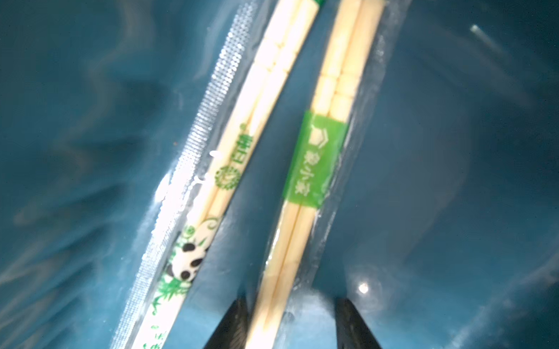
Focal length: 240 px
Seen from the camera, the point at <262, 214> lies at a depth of 0.081 m.
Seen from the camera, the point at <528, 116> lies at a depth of 0.067 m.
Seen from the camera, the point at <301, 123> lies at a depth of 0.072 m.
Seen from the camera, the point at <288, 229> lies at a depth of 0.080 m.
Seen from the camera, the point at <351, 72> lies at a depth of 0.067 m.
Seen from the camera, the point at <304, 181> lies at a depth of 0.075 m.
